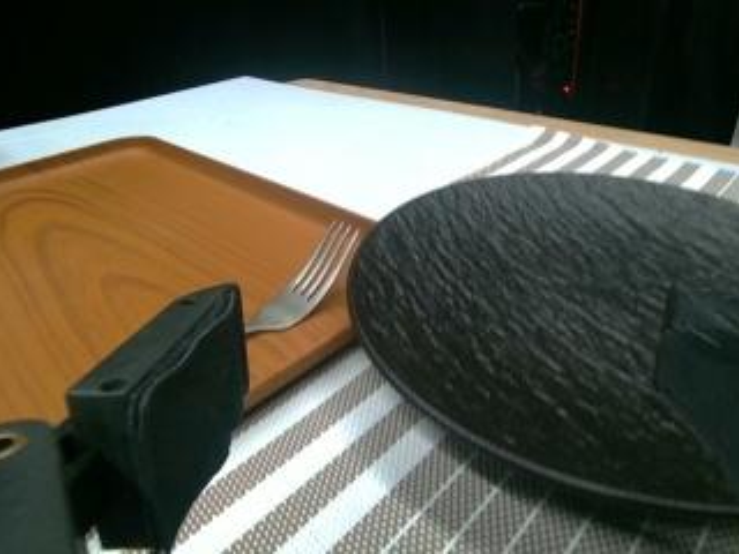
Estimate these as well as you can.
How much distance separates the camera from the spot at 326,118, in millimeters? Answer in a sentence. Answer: Seen from the camera, the spot at 326,118 lies at a depth of 523 millimeters.
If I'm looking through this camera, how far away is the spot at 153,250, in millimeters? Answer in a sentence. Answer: From the viewpoint of this photo, the spot at 153,250 is 305 millimeters away.
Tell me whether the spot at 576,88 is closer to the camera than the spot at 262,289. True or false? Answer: false
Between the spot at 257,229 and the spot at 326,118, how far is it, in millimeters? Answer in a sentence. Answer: The spot at 326,118 and the spot at 257,229 sit about 249 millimeters from each other.
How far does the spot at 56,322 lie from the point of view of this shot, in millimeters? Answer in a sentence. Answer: In camera coordinates, the spot at 56,322 has a depth of 251 millimeters.
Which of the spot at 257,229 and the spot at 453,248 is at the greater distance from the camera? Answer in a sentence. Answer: Measured from the camera, the farther of the spot at 257,229 and the spot at 453,248 is the spot at 257,229.
